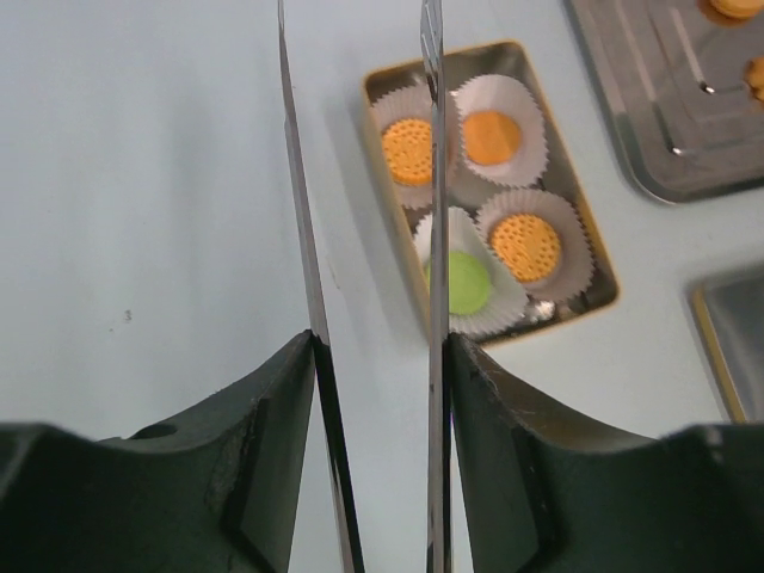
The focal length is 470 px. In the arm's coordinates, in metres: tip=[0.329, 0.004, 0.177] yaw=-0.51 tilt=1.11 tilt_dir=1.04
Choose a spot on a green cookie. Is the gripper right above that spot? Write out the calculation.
Green cookie: at (468, 275)
Where the gripper would land: (375, 372)
Error right in the picture ≈ 0.062 m
Error up in the picture ≈ 0.063 m
Picture right, in the arm's axes = (cos(yaw), sin(yaw)) = (cos(-0.51), sin(-0.51)) = (0.873, -0.488)
Picture up, in the arm's axes = (-sin(yaw), cos(yaw)) = (0.488, 0.873)
Move = error right × picture right + error up × picture up = 0.062 × (0.873, -0.488) + 0.063 × (0.488, 0.873) = (0.085, 0.025) m
New position = tip + move = (0.329, 0.004) + (0.085, 0.025) = (0.414, 0.029) m
Distance to move = √(0.085² + 0.025²) = 0.089 m
Lined up (within 0.02 m)? 0.089 ≥ 0.02, so no
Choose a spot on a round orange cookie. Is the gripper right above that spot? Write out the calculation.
Round orange cookie: at (523, 239)
Where the gripper would land: (375, 372)
Error right in the picture ≈ 0.102 m
Error up in the picture ≈ 0.089 m
Picture right, in the arm's axes = (cos(yaw), sin(yaw)) = (cos(-0.51), sin(-0.51)) = (0.873, -0.488)
Picture up, in the arm's axes = (-sin(yaw), cos(yaw)) = (0.488, 0.873)
Move = error right × picture right + error up × picture up = 0.102 × (0.873, -0.488) + 0.089 × (0.488, 0.873) = (0.132, 0.028) m
New position = tip + move = (0.329, 0.004) + (0.132, 0.028) = (0.461, 0.032) m
Distance to move = √(0.132² + 0.028²) = 0.135 m
Lined up (within 0.02 m)? 0.135 ≥ 0.02, so no
